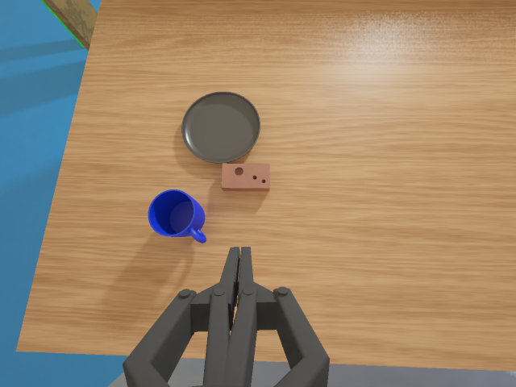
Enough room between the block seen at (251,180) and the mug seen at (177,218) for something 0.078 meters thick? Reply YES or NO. NO
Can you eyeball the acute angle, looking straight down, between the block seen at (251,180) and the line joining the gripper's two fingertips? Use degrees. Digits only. 2
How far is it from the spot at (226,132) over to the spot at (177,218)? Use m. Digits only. 0.193
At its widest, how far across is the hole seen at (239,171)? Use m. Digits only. 0.016
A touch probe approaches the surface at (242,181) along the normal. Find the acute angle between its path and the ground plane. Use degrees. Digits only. 90
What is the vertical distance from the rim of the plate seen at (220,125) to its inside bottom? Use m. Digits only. 0.012
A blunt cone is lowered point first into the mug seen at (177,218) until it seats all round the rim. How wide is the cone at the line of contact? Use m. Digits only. 0.069
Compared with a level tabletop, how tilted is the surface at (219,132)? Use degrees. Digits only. 0
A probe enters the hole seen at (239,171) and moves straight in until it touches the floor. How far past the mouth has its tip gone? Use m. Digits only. 0.010
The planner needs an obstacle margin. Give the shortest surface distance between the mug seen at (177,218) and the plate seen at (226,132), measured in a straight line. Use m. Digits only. 0.078
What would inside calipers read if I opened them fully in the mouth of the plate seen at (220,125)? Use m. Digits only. 0.153
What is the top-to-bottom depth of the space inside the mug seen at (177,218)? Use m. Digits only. 0.069
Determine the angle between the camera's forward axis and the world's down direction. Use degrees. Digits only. 14
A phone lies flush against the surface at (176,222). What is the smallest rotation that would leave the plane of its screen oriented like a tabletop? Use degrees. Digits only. 0
